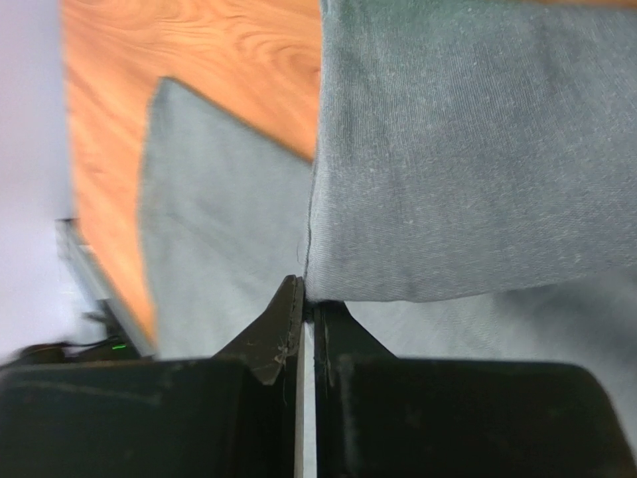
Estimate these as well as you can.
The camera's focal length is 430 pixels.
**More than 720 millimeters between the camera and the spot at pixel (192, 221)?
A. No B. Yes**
A

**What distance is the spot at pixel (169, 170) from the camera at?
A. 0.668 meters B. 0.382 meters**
B

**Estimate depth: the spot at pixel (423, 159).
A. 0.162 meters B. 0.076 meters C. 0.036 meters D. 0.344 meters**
A

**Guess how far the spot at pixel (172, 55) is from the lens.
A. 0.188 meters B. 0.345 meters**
B

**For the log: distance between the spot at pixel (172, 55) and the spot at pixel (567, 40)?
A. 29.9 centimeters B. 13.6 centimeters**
A

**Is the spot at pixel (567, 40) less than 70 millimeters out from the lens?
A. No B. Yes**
A

